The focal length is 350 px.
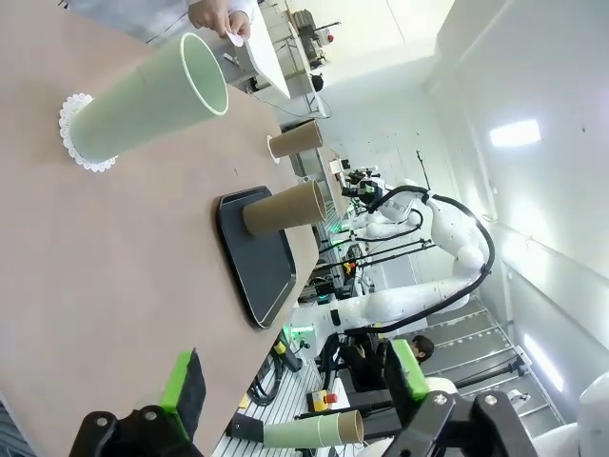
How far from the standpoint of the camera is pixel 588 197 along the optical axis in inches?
76.71

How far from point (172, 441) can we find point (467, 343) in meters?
5.049

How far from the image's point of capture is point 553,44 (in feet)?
5.785

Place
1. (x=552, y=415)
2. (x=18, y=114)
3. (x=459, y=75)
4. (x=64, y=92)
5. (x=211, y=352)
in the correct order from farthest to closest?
1. (x=459, y=75)
2. (x=552, y=415)
3. (x=211, y=352)
4. (x=64, y=92)
5. (x=18, y=114)

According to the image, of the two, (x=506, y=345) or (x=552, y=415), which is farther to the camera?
(x=506, y=345)

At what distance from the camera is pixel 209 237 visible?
21.98 inches

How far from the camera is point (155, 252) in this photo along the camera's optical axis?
403 mm

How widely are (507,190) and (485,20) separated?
1.820 meters

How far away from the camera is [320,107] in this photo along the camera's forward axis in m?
4.616

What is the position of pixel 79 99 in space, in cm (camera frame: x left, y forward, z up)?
(24.3, 31.0, 15.1)

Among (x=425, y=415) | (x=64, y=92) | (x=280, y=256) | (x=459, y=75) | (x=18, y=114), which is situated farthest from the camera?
(x=459, y=75)

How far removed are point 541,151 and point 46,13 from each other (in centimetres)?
330.0

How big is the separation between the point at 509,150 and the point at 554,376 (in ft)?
8.428

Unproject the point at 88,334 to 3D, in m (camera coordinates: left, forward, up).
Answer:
(0.189, 0.263, -0.089)

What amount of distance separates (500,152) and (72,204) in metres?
3.860

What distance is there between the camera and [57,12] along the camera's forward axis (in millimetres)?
272

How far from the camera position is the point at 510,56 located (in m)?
2.399

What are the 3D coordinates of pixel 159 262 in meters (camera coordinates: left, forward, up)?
(0.172, 0.406, -0.033)

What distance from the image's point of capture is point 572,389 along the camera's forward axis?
2.503 m

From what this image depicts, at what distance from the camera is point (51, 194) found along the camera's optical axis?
0.846 feet

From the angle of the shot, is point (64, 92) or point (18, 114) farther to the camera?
point (64, 92)

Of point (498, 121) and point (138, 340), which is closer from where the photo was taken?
point (138, 340)

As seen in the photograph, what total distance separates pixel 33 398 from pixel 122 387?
105mm
